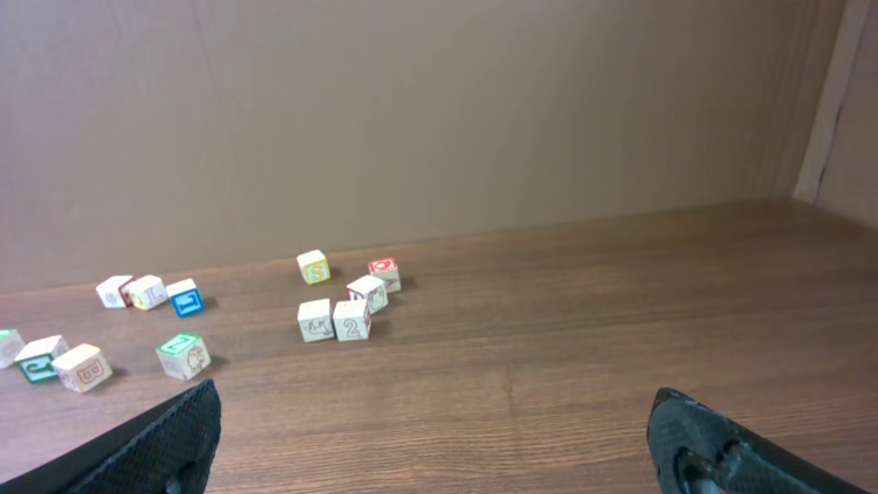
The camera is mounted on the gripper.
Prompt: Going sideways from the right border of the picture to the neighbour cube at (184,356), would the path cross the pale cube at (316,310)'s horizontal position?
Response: yes

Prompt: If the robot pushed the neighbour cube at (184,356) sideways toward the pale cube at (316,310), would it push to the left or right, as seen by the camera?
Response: right

